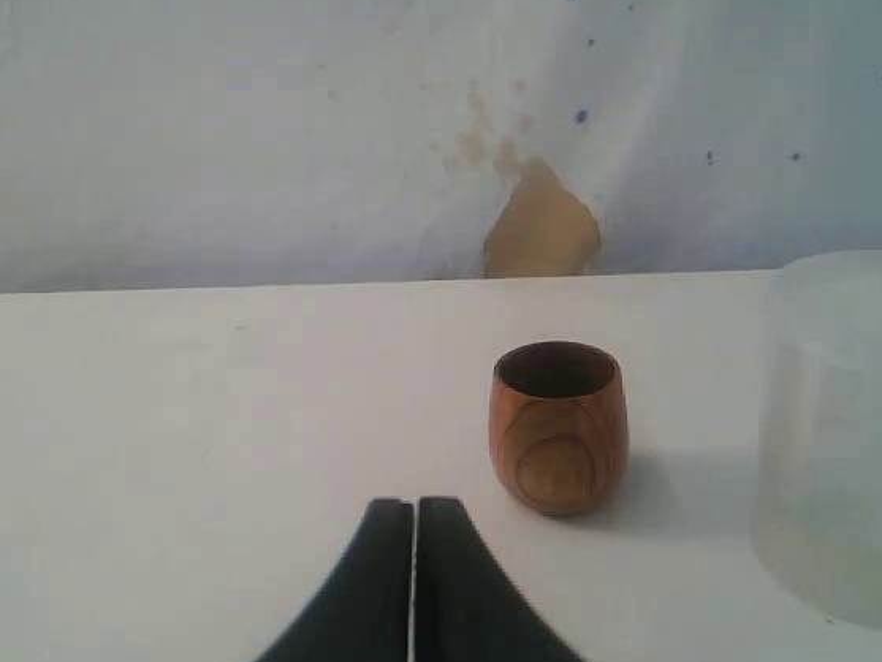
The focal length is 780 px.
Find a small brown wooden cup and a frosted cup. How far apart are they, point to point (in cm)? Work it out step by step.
Small brown wooden cup: pixel (556, 417), depth ≈ 38.8 cm
Frosted cup: pixel (832, 528), depth ≈ 39.3 cm
Difference in the image plane ≈ 14.9 cm
Depth difference = 39.3 - 38.8 = 0.5 cm
Straight-line distance = sqrt(difference in the image plane^2 + depth difference^2) = sqrt(14.9^2 + 0.5^2) = 14.9 cm
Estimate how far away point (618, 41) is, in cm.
67.3
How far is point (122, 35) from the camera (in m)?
0.722
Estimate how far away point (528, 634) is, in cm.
7.9
